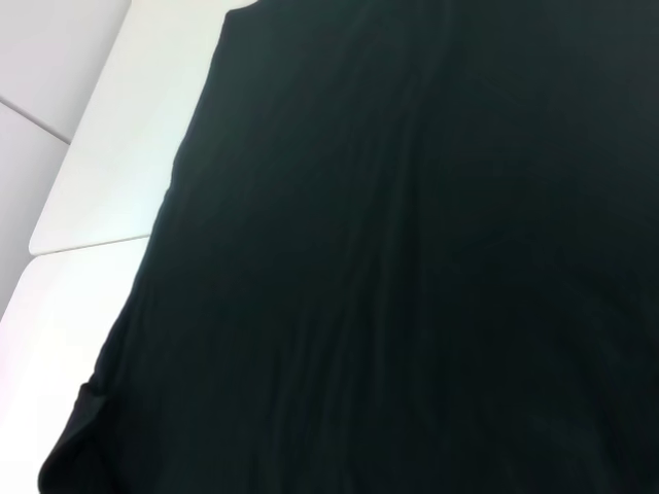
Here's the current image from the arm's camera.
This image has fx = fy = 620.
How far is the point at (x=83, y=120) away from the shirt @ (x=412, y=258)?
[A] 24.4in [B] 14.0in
A
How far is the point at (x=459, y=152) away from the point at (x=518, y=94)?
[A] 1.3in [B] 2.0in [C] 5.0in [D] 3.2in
B
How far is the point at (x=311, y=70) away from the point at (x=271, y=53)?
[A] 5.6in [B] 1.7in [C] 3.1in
C
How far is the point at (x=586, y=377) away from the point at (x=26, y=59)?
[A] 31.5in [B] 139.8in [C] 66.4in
A
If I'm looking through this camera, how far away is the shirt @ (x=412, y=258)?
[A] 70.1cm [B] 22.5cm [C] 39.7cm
C
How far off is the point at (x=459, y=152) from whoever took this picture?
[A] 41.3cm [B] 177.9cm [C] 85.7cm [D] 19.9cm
A
